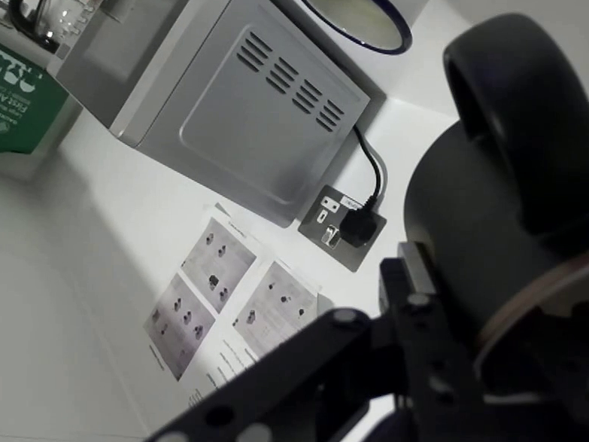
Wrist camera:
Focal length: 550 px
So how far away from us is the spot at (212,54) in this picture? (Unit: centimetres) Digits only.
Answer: 57.7
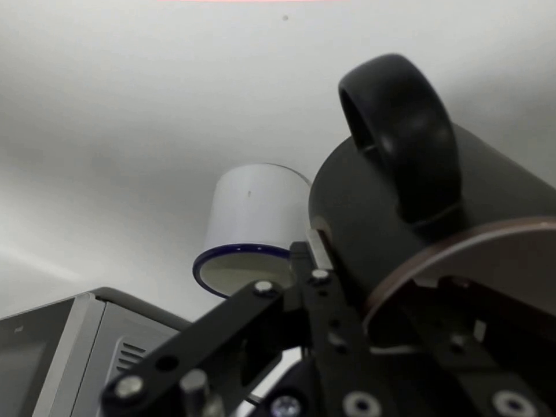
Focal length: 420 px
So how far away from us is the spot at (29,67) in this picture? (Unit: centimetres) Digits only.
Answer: 25.2
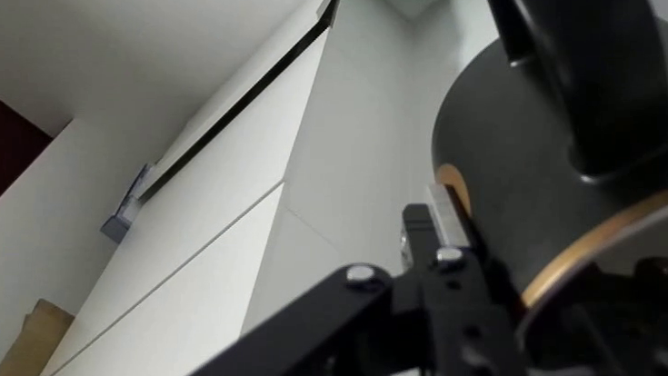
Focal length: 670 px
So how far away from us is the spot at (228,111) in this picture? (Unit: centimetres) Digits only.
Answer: 136.1
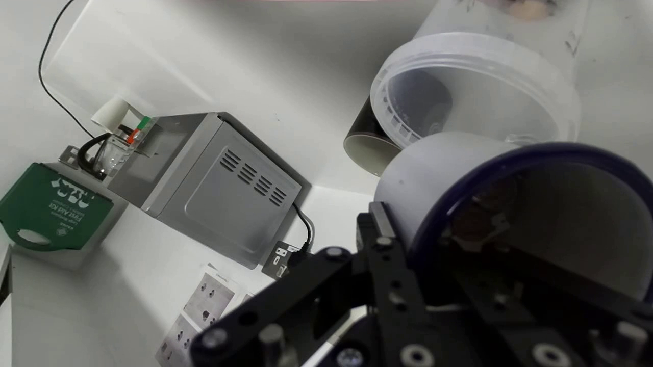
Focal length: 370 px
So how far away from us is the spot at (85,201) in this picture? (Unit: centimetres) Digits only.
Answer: 128.1
